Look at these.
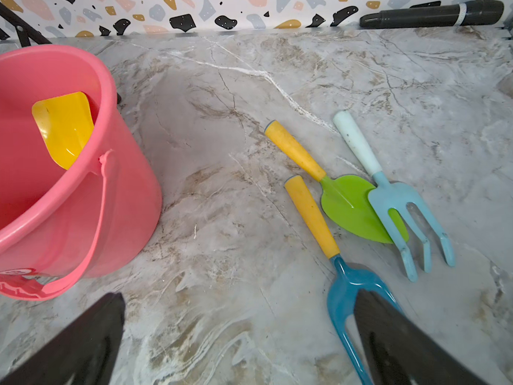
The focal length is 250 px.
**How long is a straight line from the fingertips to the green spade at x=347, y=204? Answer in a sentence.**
From the fingertips, the distance to the green spade at x=347, y=204 comes to 25.7 cm.

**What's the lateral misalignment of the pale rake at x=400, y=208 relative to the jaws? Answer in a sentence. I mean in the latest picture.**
I need to move sideways to line up with the pale rake at x=400, y=208, and the move is 18.9 cm to the right.

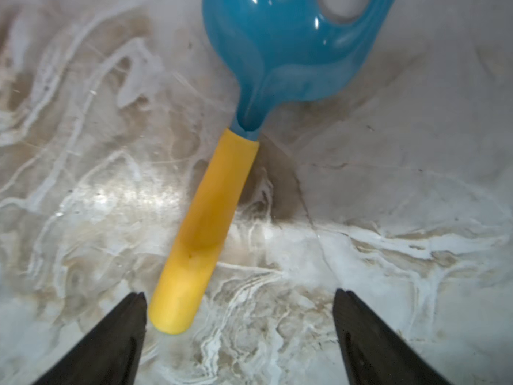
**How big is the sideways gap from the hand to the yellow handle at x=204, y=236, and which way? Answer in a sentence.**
The side-to-side move that centers the gripper on the yellow handle at x=204, y=236 is 1.7 cm to the left.

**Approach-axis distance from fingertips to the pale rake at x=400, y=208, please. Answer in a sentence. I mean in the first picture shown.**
In the gripper's forward direction, the gap from the tips to the pale rake at x=400, y=208 measures 18.1 cm.

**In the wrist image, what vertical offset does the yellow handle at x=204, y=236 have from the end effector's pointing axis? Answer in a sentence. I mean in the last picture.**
Measured in the wrist cam image, the yellow handle at x=204, y=236's vertical distance from the end effector's aim line is 1.3 cm up.

